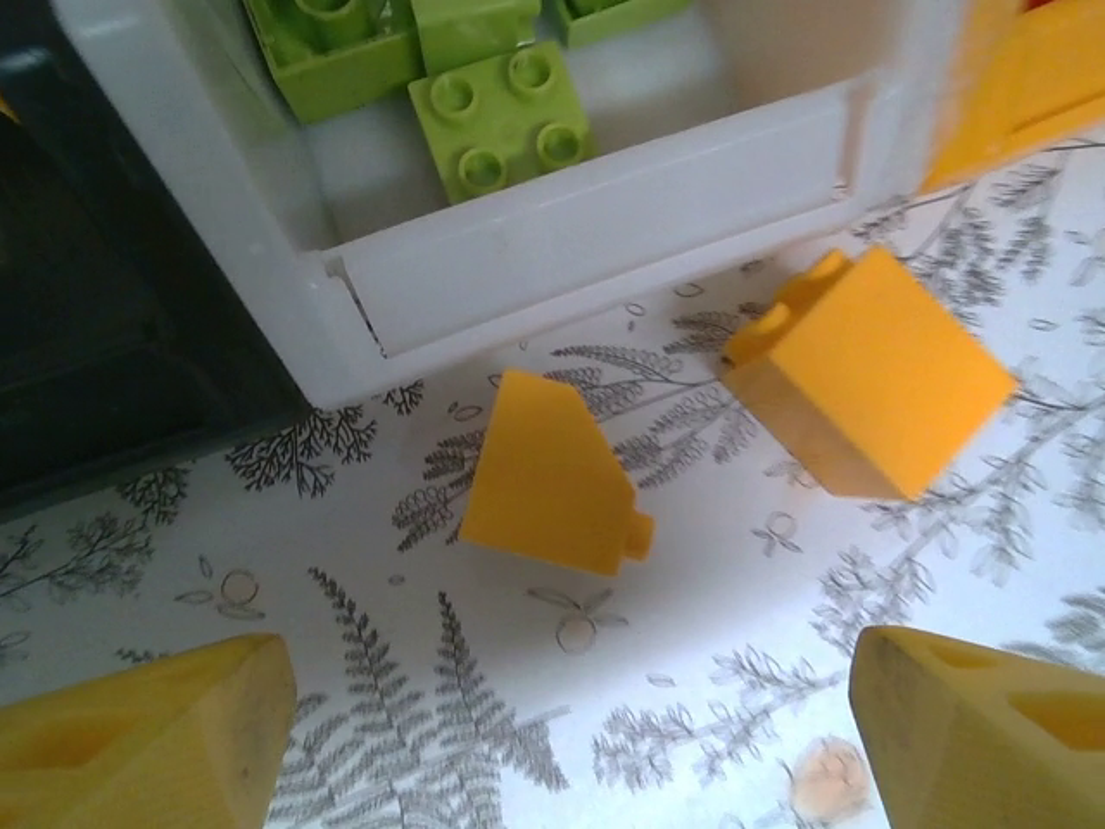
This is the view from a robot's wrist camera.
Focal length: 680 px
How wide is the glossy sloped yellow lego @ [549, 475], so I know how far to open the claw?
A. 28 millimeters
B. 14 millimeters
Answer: A
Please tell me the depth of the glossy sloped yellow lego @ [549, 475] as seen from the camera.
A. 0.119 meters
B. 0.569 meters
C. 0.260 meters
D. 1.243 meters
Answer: A
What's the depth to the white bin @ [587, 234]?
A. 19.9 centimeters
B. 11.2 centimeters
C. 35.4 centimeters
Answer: B
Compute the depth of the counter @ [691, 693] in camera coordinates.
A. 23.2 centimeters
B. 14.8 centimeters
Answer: B
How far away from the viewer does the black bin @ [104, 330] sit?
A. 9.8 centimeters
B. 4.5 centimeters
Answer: A
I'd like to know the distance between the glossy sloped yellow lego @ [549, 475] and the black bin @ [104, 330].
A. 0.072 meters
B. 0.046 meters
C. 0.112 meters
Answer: A
